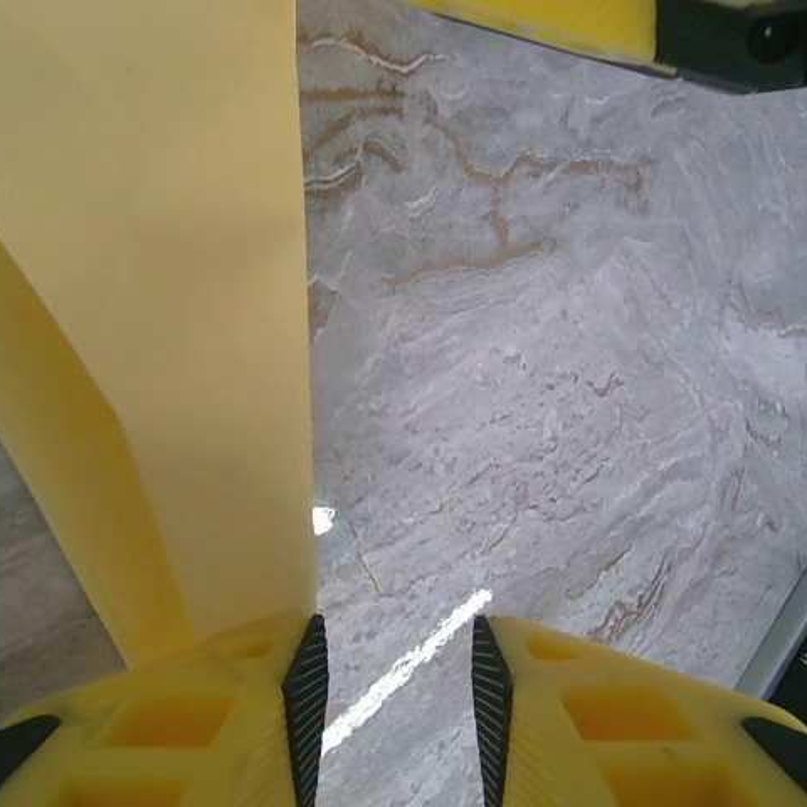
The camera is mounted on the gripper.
Find the offset of the yellow paper @ (x=76, y=168) from the fingertip point, expressed in the gripper frame. Roughly is fine.
Answer:
4 cm left; 6 cm up; 1 cm forward
